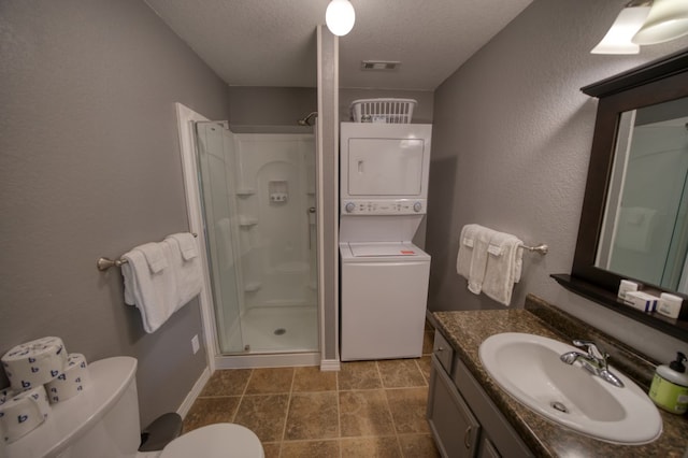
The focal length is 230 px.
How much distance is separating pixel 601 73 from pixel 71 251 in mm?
2154

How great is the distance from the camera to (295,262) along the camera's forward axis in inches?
103

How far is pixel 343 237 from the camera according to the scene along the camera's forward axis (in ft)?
6.96

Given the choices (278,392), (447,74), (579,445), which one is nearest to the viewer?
(579,445)

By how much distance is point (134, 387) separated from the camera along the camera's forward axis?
88 cm

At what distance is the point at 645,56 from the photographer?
2.68 ft

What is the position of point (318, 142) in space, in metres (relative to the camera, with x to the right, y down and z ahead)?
(-0.17, -0.58, 1.55)

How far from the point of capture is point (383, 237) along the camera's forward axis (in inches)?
84.6

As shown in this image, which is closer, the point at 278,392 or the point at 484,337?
the point at 484,337

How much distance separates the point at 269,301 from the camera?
249cm

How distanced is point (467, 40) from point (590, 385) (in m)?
1.97

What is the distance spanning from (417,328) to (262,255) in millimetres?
1707

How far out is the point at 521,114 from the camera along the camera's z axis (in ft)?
4.35

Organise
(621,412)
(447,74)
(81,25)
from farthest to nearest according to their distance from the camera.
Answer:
(447,74) → (81,25) → (621,412)

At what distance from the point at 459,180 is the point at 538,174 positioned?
0.77 meters

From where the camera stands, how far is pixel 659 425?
0.62m

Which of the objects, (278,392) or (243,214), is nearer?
(278,392)

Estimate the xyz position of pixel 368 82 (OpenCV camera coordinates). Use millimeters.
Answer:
(231, -1400, 2229)

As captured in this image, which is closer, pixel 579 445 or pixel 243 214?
pixel 579 445

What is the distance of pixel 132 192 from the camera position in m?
1.12

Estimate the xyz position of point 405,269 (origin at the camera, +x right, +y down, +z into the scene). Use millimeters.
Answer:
(480, 313, 1812)

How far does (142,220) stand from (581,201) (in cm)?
208

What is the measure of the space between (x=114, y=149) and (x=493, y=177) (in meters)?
2.09
